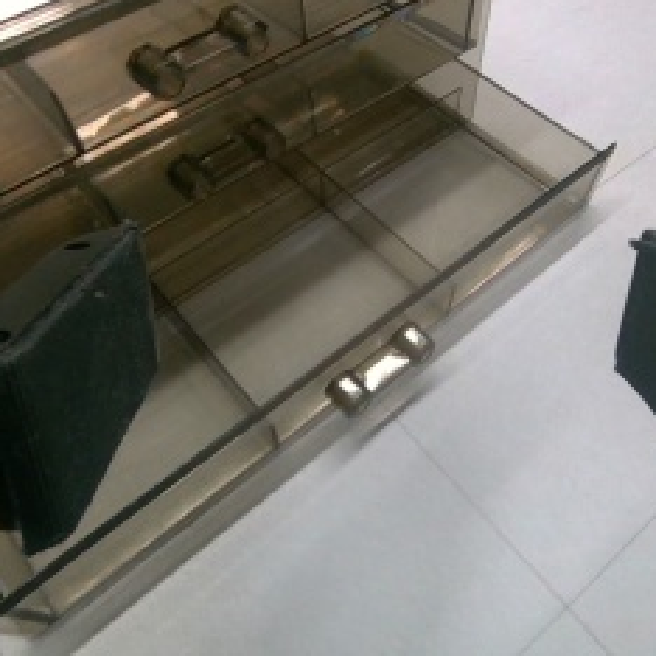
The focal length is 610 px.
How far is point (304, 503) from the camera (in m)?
0.17
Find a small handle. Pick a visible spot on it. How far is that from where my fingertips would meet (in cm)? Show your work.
Where the fingertips would meet: at (374, 293), depth ≈ 10.8 cm
Small handle: at (363, 382), depth ≈ 17.2 cm
Forward = object depth − fingertip depth = 17.2 − 10.8 = 6.4 cm
Right of the fingertips ≈ 0.0 cm
Down from the fingertips ≈ 2.2 cm
Total distance = √(forward² + right² + down²) = √(6.4² + 0.0² + 2.2²) = 6.8 cm
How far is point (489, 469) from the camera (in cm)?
17.5
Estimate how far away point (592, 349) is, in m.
0.20
